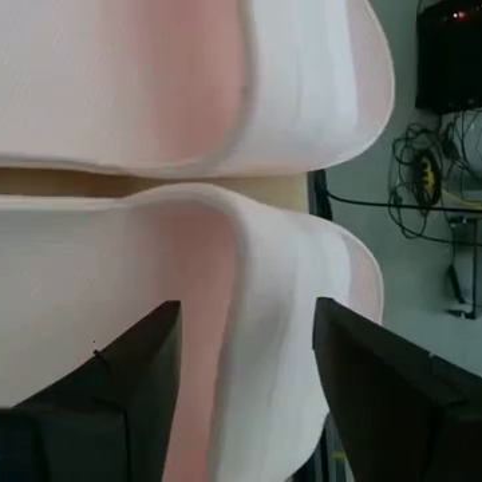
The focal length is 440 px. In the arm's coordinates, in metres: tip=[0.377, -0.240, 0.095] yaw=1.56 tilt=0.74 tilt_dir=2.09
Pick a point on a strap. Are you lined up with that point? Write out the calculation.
Strap: at (289, 268)
Where the gripper would land, going straight down: (245, 317)
Error right in the image: about 0.014 m
Error up in the image: about 0.012 m
Image right, in the arm's axes = (cos(yaw), sin(yaw)) = (cos(1.56), sin(1.56)) = (0.011, 1.000)
Image up, in the arm's axes = (-sin(yaw), cos(yaw)) = (-1.000, 0.011)
Move = error right * image right + error up * image up = 0.014 * (0.011, 1.000) + 0.012 * (-1.000, 0.011) = (-0.012, 0.014) m
Goal = tip + move = (0.377, -0.240) + (-0.012, 0.014) = (0.365, -0.226) m
Distance to move = sqrt((-0.012)^2 + 0.014^2) = 0.018 m
Lined up (within 0.02 m)? 0.018 < 0.02, so yes
